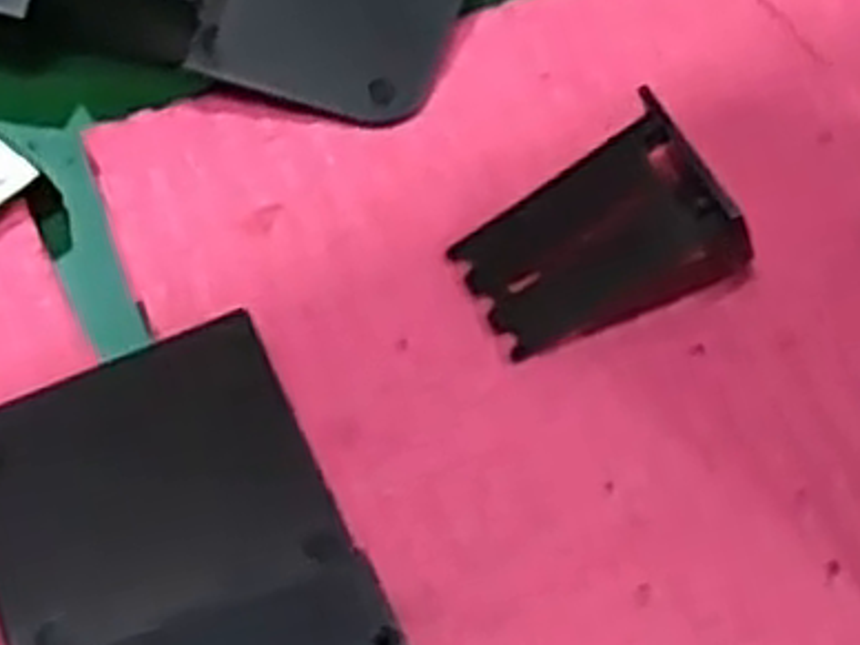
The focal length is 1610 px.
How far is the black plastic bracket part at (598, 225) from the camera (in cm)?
36.0
